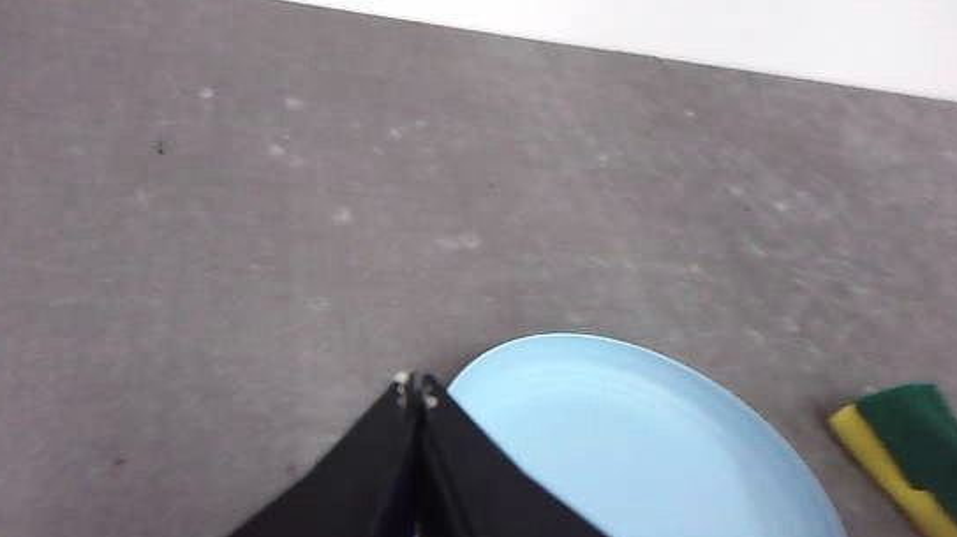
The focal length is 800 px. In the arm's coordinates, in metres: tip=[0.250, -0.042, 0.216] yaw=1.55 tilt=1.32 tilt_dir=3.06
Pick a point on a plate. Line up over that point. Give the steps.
Plate: at (640, 453)
Spot straight below the gripper: below the picture
Gap right in the picture ≈ 0.167 m
Gap up in the picture ≈ 0.183 m
Picture right, in the arm's axes = (cos(yaw), sin(yaw)) = (cos(1.55), sin(1.55)) = (0.021, 1.000)
Picture up, in the arm's axes = (-sin(yaw), cos(yaw)) = (-1.000, 0.021)
Move = gap right * picture right + gap up * picture up = 0.167 * (0.021, 1.000) + 0.183 * (-1.000, 0.021) = (-0.179, 0.171) m
Goal = tip + move = (0.250, -0.042) + (-0.179, 0.171) = (0.071, 0.129) m
Length of the move = sqrt((-0.179)^2 + 0.171^2) = 0.248 m
Lined up already (within 0.02 m)? 0.248 >= 0.02, so no
